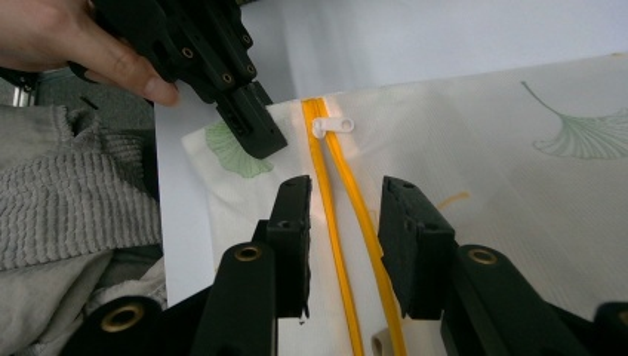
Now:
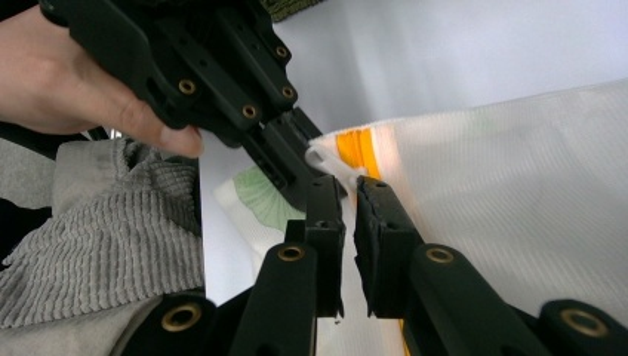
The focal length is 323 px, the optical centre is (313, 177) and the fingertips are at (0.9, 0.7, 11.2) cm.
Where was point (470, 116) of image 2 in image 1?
[389, 91]
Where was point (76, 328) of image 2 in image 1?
[23, 276]
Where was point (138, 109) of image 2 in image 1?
[130, 62]
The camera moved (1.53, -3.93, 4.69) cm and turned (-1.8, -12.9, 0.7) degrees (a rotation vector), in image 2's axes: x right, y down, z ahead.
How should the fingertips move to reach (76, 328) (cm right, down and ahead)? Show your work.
Same point in image 1: (23, 276)
Lens distortion: small
Corrected for the turn = (23, 276) rotated by (1.8, 12.9, -0.7) degrees = (136, 254)
Parallax in y = 254 − 328 = -74 px
Pixels from centre = 254 − 177 = 77 px
Depth = (focal length × move down − pixels from centre × move ahead) / parallax = (323 × (-3.93) − 77 × 4.69) / (-74) = (-1269.39 − 361.13) / (-74) = -1630.52 / (-74) = 22.0 cm
Right of the camera ≈ -16.3 cm
Down from the camera ≈ 10.4 cm
Offset = (right, down, depth) − fingertips = (-16.3, 10.4, 22.0) − (0.9, 0.7, 11.2) = (-17.2, 9.7, 10.8) cm
Would the fingertips close on that exact spot? no
